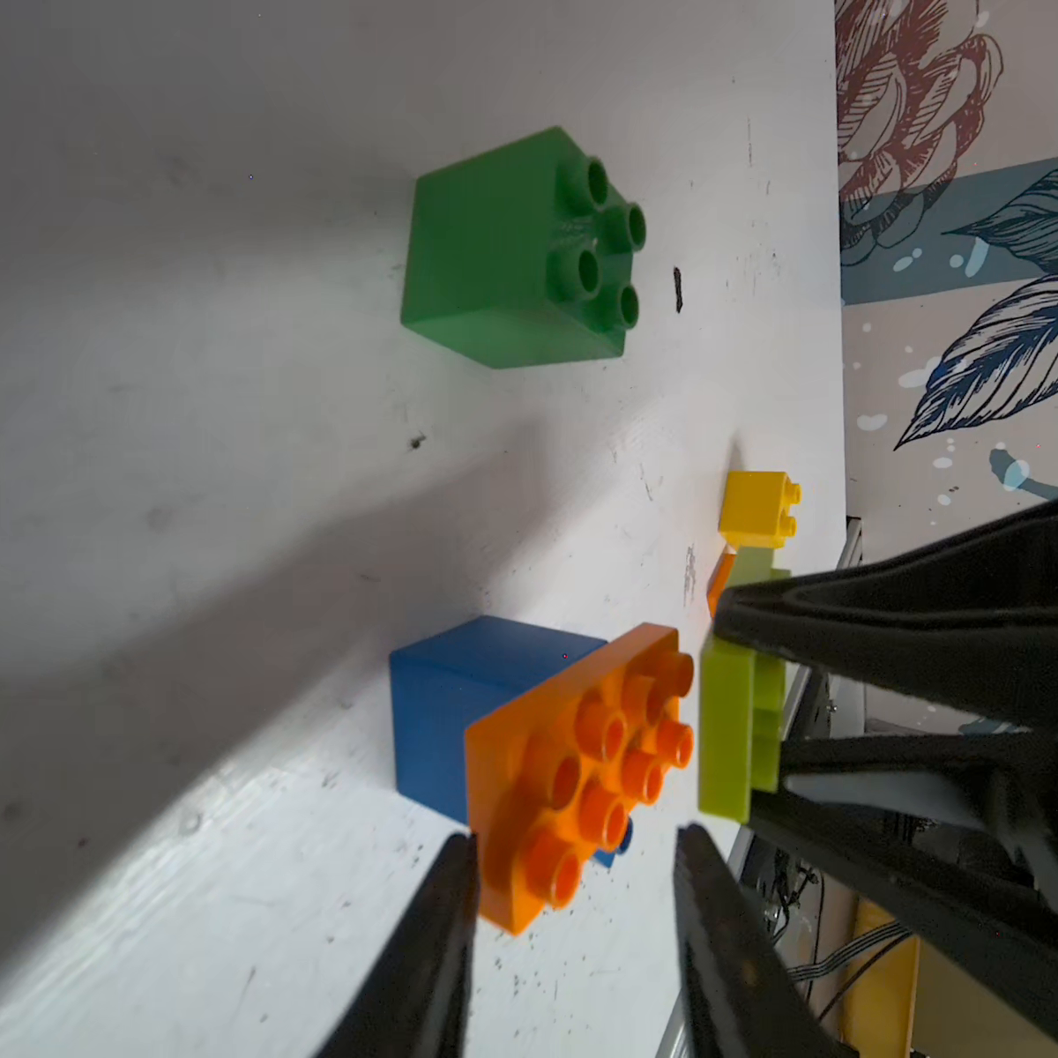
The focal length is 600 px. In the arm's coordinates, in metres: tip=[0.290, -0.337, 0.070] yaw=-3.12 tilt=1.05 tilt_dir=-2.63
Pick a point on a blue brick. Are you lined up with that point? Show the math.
Blue brick: at (462, 706)
Going straight down, the gripper lands at: (541, 841)
Gap right in the image ≈ 0.010 m, ignoring height (the point only appears left of the landing spot because of the viewpoint)
Gap up in the image ≈ 0.013 m
Image right, in the arm's axes = (cos(yaw), sin(yaw)) = (cos(-3.12), sin(-3.12)) = (-1.000, -0.022)
Image up, in the arm's axes = (-sin(yaw), cos(yaw)) = (0.022, -1.000)
Move = gap right × image right + gap up × image up = 0.010 × (-1.000, -0.022) + 0.013 × (0.022, -1.000) = (-0.010, -0.013) m
Target = tip + move = (0.290, -0.337) + (-0.010, -0.013) = (0.280, -0.350) m
Distance to move = √((-0.010)² + (-0.013)²) = 0.016 m
Lined up (within 0.02 m)? 0.016 < 0.02, so yes
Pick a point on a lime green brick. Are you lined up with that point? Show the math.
Lime green brick: at (722, 750)
Going straight down, the gripper lands at: (541, 841)
Gap right in the image ≈ 0.024 m
Gap up in the image ≈ 0.011 m
Image right, in the arm's axes = (cos(yaw), sin(yaw)) = (cos(-3.12), sin(-3.12)) = (-1.000, -0.022)
Image up, in the arm's axes = (-sin(yaw), cos(yaw)) = (0.022, -1.000)
Move = gap right × image right + gap up × image up = 0.024 × (-1.000, -0.022) + 0.011 × (0.022, -1.000) = (-0.024, -0.012) m
Target = tip + move = (0.290, -0.337) + (-0.024, -0.012) = (0.266, -0.349) m
Distance to move = √((-0.024)² + (-0.012)²) = 0.027 m
Lined up (within 0.02 m)? 0.027 ≥ 0.02, so no
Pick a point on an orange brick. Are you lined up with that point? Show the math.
Orange brick: at (571, 778)
Going straight down, the gripper lands at: (541, 841)
Gap right in the image ≈ 0.008 m
Gap up in the image ≈ 0.007 m
Image right, in the arm's axes = (cos(yaw), sin(yaw)) = (cos(-3.12), sin(-3.12)) = (-1.000, -0.022)
Image up, in the arm's axes = (-sin(yaw), cos(yaw)) = (0.022, -1.000)
Move = gap right × image right + gap up × image up = 0.008 × (-1.000, -0.022) + 0.007 × (0.022, -1.000) = (-0.008, -0.007) m
Target = tip + move = (0.290, -0.337) + (-0.008, -0.007) = (0.282, -0.344) m
Distance to move = √((-0.008)² + (-0.007)²) = 0.011 m
Lined up (within 0.02 m)? 0.011 < 0.02, so yes
